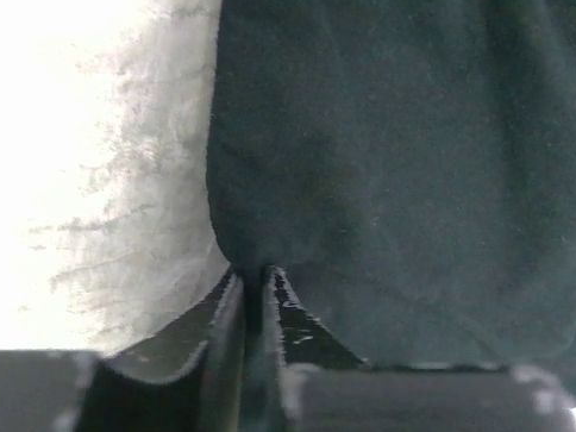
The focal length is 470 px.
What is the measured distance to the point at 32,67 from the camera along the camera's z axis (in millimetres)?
107

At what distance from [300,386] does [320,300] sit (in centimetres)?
14.2

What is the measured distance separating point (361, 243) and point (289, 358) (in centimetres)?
9.3

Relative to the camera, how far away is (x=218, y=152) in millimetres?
134

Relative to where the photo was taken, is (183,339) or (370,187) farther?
(370,187)

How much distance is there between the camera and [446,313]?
20.3 centimetres

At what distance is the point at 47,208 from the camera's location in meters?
0.120

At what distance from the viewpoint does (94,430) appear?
36 mm

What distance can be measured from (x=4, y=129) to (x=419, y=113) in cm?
12.4

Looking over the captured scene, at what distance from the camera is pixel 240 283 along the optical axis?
125 mm

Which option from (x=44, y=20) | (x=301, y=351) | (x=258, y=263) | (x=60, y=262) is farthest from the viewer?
(x=258, y=263)

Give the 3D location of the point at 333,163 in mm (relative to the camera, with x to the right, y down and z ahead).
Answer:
(14, -16, 148)

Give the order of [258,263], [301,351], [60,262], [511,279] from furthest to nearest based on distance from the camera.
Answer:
[511,279] > [258,263] > [60,262] > [301,351]

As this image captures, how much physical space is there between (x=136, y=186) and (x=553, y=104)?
145mm

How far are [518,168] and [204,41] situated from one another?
0.129 metres

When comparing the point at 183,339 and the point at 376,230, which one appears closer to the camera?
the point at 183,339

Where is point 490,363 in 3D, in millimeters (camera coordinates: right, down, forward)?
(99, 72, 229)

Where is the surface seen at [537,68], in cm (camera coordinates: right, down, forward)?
(8.5, -5.0, 16.0)

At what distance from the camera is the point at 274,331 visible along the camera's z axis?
0.091 metres

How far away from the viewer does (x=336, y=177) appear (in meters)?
0.150

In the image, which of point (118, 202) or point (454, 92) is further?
point (454, 92)

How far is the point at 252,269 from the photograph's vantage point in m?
0.151
